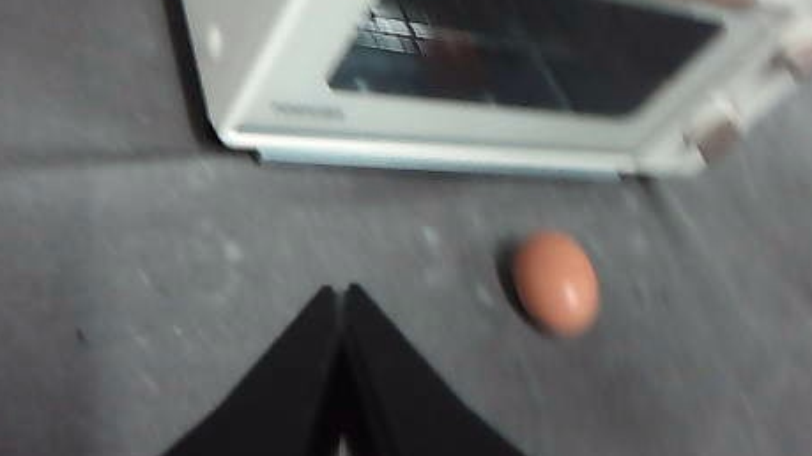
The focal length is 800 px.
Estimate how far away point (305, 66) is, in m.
0.385
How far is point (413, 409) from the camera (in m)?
0.082
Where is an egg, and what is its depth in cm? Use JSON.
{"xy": [554, 276], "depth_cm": 44.8}
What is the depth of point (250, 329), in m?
0.374
